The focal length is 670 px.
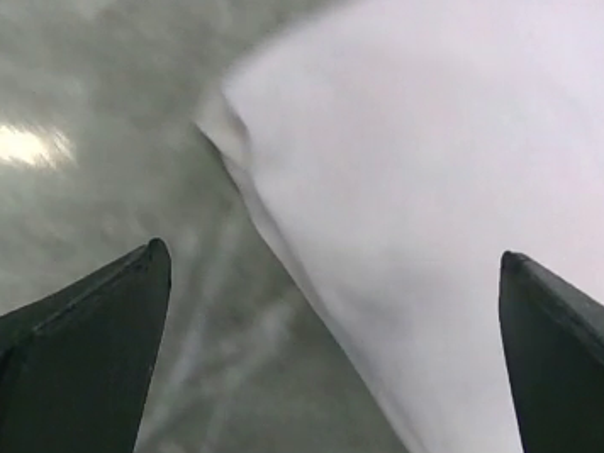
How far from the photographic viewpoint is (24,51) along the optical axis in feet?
0.737

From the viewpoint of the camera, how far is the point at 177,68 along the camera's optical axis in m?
0.241

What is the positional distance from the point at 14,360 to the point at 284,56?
172 mm

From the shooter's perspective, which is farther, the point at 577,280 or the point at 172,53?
the point at 577,280

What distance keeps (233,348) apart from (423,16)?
148 mm

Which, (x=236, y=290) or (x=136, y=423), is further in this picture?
(x=236, y=290)

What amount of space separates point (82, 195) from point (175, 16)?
0.237 ft

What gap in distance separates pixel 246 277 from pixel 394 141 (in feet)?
0.245

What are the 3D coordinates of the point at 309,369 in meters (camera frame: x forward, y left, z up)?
(0.258, -0.003, -0.054)

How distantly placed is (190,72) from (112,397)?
0.149 meters

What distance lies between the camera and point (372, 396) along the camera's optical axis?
10.53 inches

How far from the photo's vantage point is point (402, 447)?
0.891 feet

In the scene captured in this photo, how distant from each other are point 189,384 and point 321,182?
86 millimetres

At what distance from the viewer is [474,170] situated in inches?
10.10

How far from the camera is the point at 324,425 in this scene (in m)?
0.261

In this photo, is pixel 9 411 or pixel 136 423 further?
pixel 136 423

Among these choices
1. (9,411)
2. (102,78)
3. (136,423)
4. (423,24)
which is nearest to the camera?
(9,411)

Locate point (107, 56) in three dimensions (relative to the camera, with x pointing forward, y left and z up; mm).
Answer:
(233, 67, 59)

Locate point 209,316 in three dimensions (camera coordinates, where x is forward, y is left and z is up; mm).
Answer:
(246, 33, -32)

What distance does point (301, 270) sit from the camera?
0.808 feet

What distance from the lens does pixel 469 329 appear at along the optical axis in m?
0.250

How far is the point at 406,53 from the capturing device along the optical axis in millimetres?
253

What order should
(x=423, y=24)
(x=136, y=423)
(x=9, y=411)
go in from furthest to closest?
1. (x=423, y=24)
2. (x=136, y=423)
3. (x=9, y=411)
